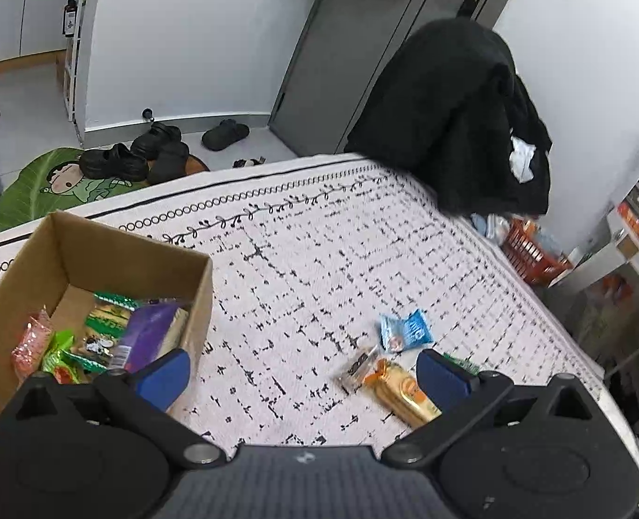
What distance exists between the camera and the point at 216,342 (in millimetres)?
299

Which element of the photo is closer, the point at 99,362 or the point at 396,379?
the point at 99,362

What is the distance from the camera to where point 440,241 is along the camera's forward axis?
53.3 centimetres

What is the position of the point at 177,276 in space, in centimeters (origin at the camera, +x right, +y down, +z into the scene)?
(-11.1, 1.3, 25.5)

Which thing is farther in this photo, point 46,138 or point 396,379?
point 46,138

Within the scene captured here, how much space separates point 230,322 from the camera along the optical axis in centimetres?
32.0

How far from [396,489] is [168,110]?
4.735 feet

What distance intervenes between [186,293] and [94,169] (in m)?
0.949

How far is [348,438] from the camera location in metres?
0.272

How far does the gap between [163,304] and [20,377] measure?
14.1cm

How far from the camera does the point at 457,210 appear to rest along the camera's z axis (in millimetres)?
604

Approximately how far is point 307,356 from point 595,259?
571mm

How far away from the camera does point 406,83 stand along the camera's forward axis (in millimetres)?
575

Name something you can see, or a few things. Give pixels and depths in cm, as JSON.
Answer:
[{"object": "cardboard box", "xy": [121, 247], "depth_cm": 23.8}]

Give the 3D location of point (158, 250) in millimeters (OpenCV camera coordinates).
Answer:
(-119, -8, 239)

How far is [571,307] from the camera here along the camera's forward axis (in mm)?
762

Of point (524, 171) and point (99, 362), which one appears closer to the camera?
point (99, 362)

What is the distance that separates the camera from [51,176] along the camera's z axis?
0.873m
